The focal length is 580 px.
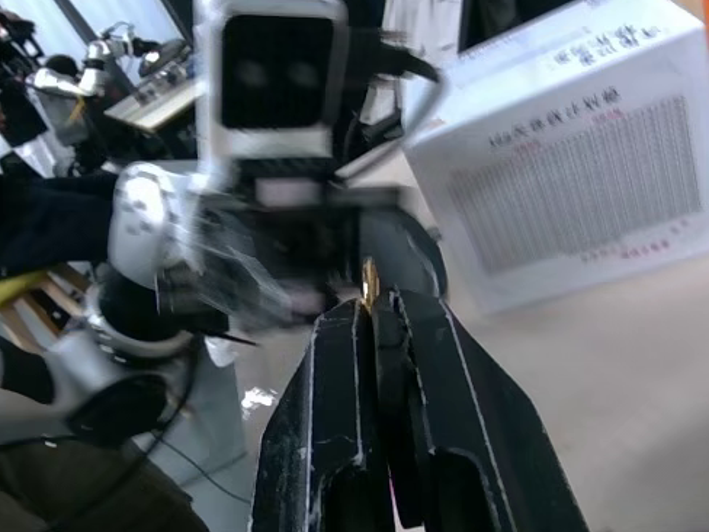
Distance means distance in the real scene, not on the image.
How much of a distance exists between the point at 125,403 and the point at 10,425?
0.230 ft

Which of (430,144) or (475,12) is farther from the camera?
(475,12)

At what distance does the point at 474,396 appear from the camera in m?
0.066

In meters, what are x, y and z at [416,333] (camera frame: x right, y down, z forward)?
(0.008, 0.009, 0.075)

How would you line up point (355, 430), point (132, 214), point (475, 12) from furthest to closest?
point (475, 12) > point (132, 214) > point (355, 430)

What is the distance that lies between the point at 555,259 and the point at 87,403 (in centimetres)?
31.3

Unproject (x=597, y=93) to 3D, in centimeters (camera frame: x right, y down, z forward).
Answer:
(13.0, -9.2, 31.6)

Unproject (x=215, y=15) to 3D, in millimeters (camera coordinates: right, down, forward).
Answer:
(-44, -80, 181)

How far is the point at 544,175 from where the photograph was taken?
1.132 feet

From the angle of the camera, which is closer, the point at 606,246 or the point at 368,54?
the point at 368,54

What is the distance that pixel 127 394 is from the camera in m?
0.367

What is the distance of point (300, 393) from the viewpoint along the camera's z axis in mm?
70

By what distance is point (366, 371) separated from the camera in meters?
0.074

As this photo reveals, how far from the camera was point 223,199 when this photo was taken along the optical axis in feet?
0.670

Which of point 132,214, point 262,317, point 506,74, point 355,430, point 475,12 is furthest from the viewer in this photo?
point 475,12

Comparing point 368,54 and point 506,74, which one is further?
point 506,74

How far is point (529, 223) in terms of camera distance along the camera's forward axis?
36.4 cm

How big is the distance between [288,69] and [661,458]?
253mm

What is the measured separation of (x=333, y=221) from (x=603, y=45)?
22.2 cm

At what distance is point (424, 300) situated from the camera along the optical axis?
0.084 meters

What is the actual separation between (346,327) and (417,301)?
0.011m

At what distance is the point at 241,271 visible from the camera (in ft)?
0.649

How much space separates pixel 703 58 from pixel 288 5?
0.233 m
